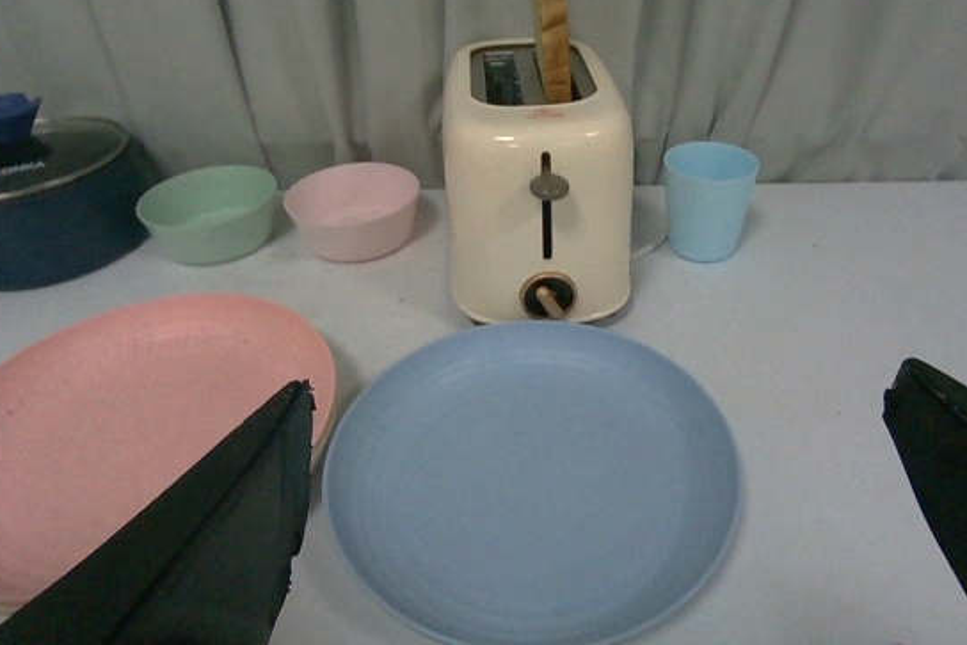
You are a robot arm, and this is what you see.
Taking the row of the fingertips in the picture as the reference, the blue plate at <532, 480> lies below it.
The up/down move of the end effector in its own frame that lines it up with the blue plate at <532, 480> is 26 cm down.
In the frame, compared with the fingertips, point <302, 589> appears lower.
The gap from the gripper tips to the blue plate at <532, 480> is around 33 cm.
